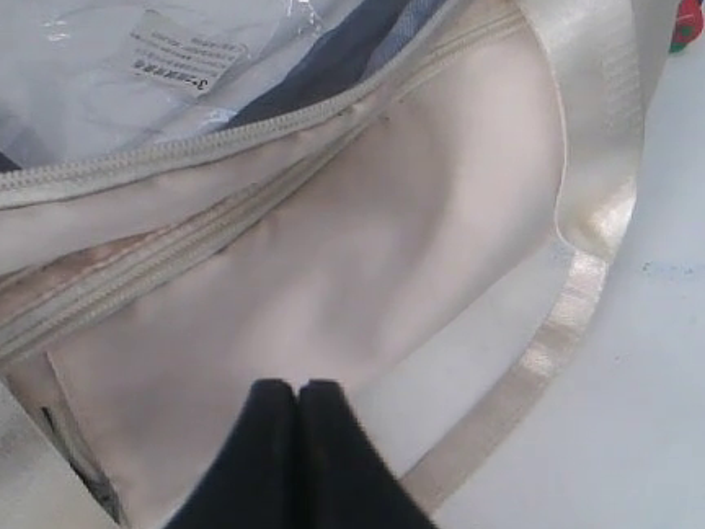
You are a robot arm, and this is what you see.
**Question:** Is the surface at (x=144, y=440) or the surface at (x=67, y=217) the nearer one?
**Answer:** the surface at (x=67, y=217)

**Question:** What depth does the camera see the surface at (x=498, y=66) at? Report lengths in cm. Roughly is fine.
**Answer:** 27 centimeters

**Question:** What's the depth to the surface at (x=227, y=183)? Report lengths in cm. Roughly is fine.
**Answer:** 20 centimeters

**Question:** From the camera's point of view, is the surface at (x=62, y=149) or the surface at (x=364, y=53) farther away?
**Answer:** the surface at (x=62, y=149)

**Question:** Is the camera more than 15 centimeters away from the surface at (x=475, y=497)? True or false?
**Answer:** true

